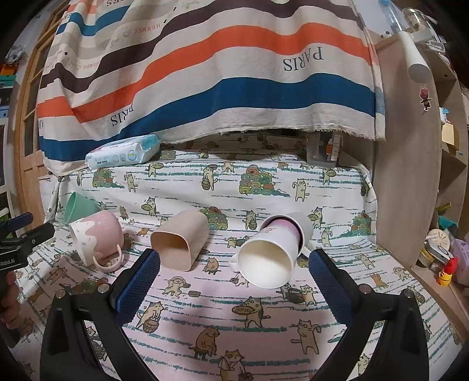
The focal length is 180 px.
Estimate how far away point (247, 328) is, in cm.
16.2
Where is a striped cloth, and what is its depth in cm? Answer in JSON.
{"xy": [181, 70], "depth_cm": 33.9}
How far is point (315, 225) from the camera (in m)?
0.391
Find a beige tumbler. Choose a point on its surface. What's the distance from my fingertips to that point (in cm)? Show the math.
Where the fingertips would meet: at (236, 247), depth ≈ 12.9 cm
Beige tumbler: at (178, 248), depth ≈ 30.2 cm
Forward = object depth − fingertip depth = 30.2 − 12.9 = 17.3 cm
Right of the fingertips ≈ -10.1 cm
Down from the fingertips ≈ 5.3 cm
Straight-line distance = √(forward² + right² + down²) = √(17.3² + (-10.1)² + 5.3²) = 20.7 cm
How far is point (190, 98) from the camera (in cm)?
36.6
